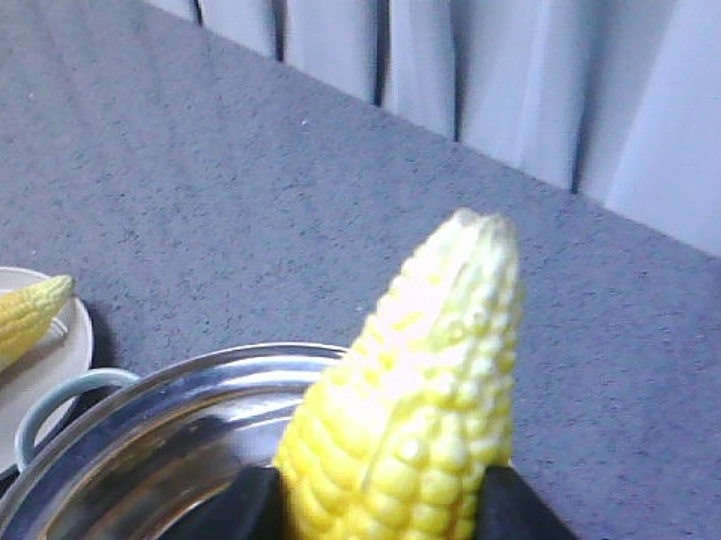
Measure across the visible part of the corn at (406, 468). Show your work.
True span ≈ 3.4 cm
Opposite edges: (275, 456), (480, 476)
Apparent span = √((480 - 275)² + (476 - 456)²) = 206 px
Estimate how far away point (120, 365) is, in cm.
53.0
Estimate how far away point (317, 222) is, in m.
0.61
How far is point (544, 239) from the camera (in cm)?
58.5
